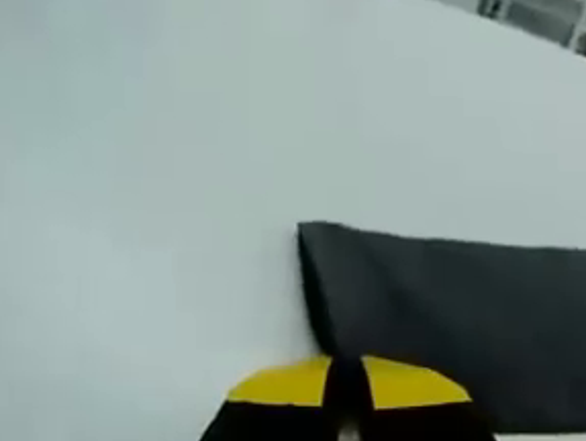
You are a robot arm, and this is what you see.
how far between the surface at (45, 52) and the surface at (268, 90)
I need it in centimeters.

21.8 cm

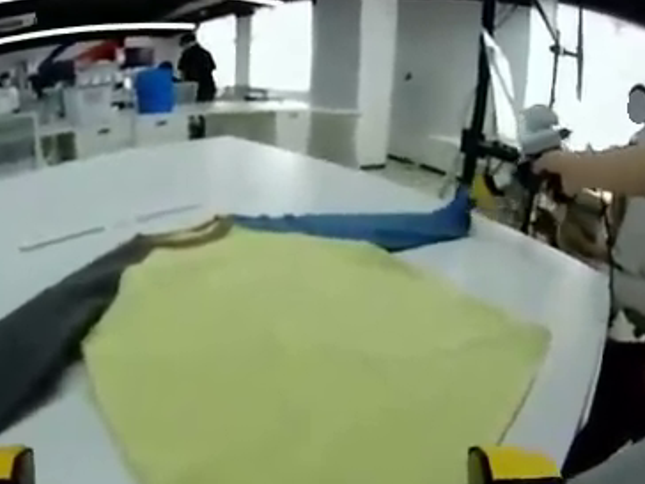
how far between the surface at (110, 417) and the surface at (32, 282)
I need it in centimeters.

23.3 cm

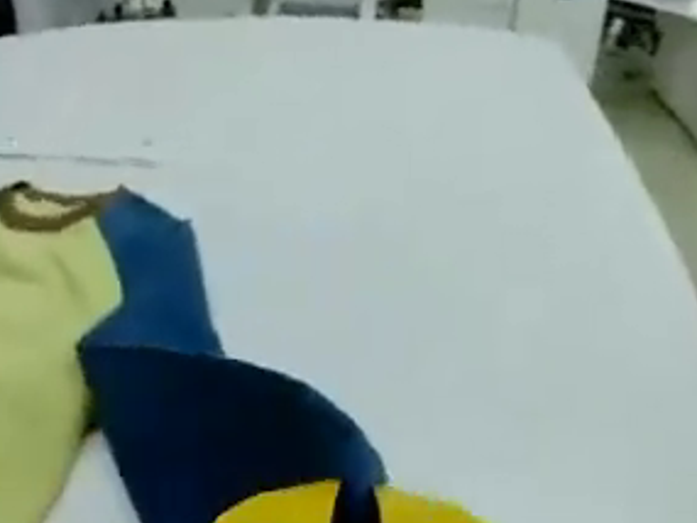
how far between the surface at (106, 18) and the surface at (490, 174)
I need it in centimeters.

295.0 cm

